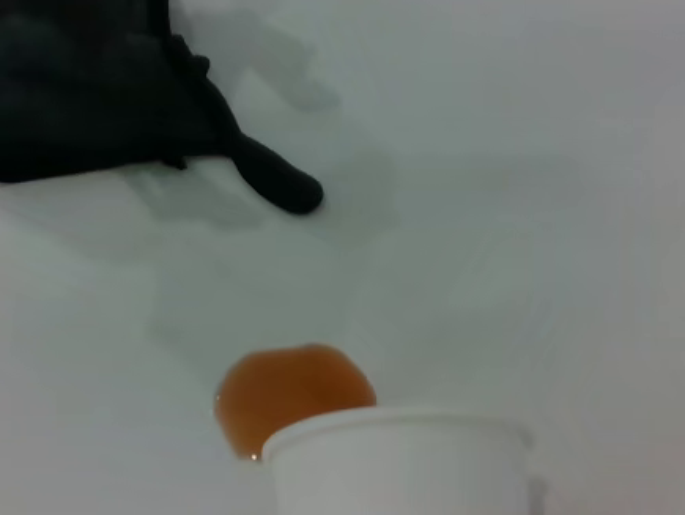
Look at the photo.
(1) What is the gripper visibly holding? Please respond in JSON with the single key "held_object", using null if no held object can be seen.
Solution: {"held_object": null}
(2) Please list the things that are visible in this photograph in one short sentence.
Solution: The photograph shows a white cup, a puddle of brown liquid, and a black object with a rounded tip, all against a pale surface.
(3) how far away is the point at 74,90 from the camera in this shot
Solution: ~344 mm
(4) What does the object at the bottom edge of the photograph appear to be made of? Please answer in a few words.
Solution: Paper or plastic
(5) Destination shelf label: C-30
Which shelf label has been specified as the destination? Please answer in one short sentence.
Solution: The specified destination shelf label is C-30.
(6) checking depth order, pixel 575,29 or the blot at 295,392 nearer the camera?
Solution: the blot at 295,392
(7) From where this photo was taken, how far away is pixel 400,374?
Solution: ~309 mm
